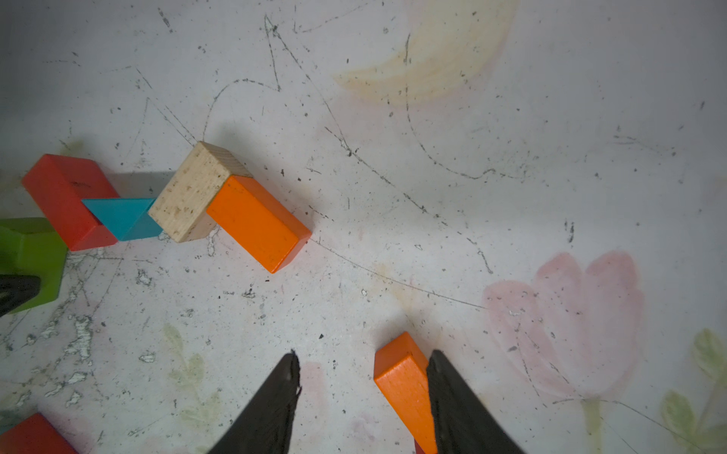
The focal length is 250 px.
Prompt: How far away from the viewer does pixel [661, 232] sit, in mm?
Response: 168 mm

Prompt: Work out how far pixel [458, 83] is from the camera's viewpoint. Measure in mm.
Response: 174 mm

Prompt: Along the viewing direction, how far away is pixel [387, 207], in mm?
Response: 185 mm

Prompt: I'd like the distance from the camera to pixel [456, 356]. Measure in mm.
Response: 188 mm

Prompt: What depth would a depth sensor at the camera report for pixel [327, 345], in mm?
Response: 197 mm

